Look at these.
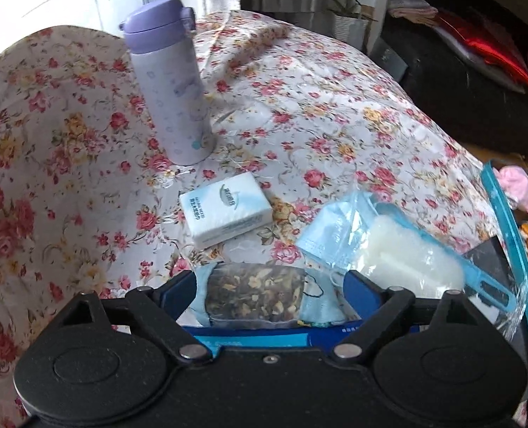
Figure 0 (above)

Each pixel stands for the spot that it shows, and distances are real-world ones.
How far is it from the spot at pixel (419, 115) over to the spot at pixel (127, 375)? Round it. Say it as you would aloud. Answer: forty-six centimetres
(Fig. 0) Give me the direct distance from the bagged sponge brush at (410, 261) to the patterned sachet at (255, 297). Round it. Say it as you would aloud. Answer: eleven centimetres
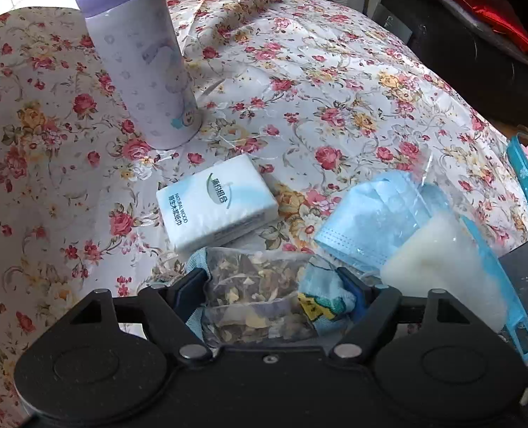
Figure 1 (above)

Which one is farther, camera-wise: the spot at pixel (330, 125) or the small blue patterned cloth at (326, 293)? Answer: the spot at pixel (330, 125)
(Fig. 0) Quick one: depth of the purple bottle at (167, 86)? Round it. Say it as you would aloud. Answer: twenty centimetres
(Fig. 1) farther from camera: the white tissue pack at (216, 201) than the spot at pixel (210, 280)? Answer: yep
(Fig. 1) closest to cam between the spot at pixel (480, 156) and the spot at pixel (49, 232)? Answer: the spot at pixel (49, 232)
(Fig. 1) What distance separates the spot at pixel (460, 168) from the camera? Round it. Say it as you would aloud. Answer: twenty centimetres
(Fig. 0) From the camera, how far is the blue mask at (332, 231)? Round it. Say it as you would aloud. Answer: twenty centimetres
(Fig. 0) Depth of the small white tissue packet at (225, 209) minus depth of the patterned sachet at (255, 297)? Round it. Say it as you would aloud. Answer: six centimetres
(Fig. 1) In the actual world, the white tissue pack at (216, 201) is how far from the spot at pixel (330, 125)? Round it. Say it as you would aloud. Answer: thirteen centimetres
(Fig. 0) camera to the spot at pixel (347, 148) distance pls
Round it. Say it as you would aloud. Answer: thirty centimetres
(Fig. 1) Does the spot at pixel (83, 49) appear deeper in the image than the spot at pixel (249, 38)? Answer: nope
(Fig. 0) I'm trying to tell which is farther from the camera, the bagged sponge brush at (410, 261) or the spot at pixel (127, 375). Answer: the bagged sponge brush at (410, 261)
